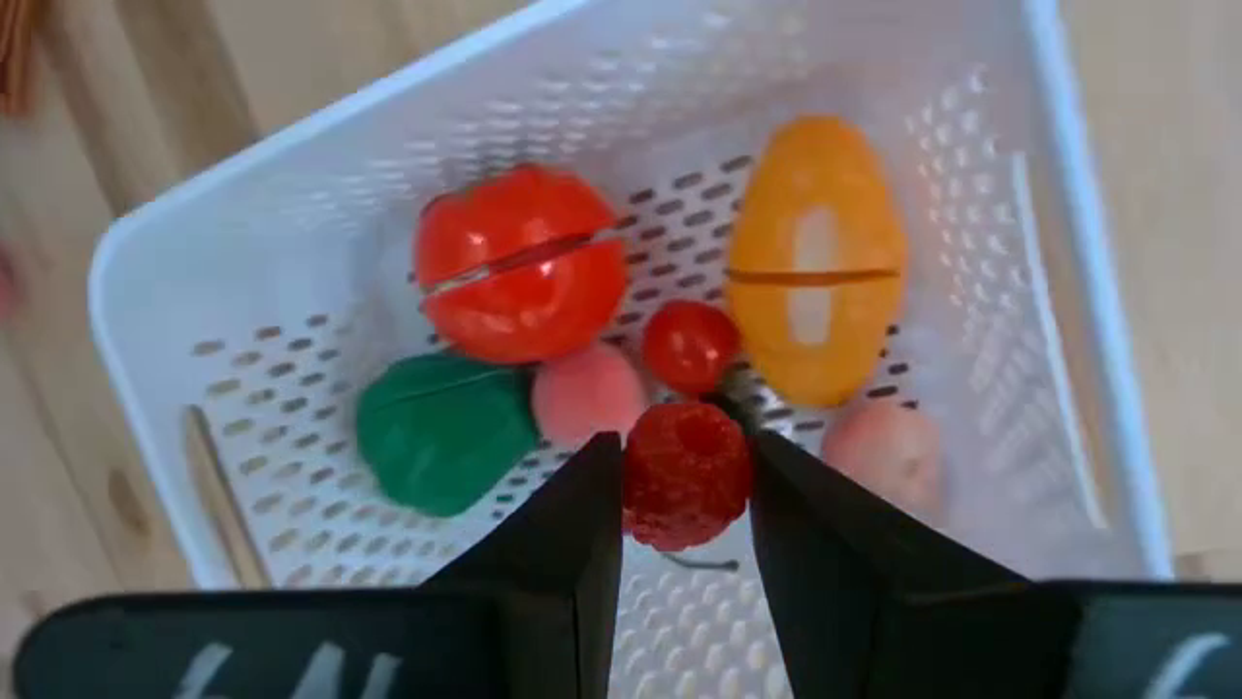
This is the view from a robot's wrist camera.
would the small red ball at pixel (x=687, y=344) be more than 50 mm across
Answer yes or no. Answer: no
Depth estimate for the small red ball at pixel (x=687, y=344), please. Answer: around 169 mm
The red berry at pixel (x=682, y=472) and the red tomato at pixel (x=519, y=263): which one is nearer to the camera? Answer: the red berry
